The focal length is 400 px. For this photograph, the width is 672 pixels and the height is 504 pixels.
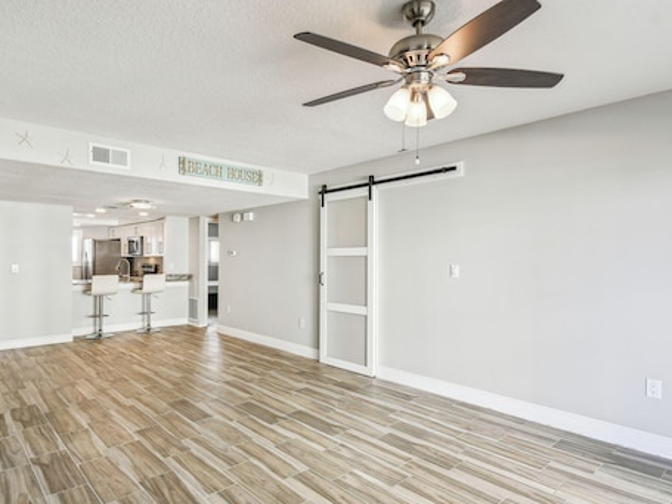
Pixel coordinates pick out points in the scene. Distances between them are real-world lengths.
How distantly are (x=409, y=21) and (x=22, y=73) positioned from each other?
238 centimetres

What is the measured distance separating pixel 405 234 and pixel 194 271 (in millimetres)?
5524

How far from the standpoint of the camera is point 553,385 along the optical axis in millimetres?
3307

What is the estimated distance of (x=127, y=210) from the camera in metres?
7.36

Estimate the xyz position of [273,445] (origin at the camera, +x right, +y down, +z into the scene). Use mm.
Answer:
(-461, 1447, 2949)

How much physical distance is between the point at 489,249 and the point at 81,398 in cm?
420

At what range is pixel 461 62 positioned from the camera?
100 inches

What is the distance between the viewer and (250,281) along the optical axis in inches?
266

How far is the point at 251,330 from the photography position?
666 cm

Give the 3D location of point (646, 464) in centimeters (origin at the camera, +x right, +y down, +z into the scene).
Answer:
(213, 147, 267)

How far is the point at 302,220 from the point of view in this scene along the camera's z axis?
229 inches

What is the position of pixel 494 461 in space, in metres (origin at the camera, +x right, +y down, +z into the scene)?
(1.10, 1.46, 2.72)

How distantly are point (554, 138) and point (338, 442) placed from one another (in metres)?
3.03

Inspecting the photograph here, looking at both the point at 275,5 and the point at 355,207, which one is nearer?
the point at 275,5

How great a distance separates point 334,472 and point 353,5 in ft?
8.79

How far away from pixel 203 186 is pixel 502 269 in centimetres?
341

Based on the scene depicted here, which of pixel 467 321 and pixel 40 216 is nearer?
pixel 467 321

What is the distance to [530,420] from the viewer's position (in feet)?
11.2

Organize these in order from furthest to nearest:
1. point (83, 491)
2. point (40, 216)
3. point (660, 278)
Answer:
1. point (40, 216)
2. point (660, 278)
3. point (83, 491)

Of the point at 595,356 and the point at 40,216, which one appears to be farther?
the point at 40,216

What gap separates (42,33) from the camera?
7.04 ft

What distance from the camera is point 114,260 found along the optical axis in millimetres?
10868

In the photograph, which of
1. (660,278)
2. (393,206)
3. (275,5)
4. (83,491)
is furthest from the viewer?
(393,206)
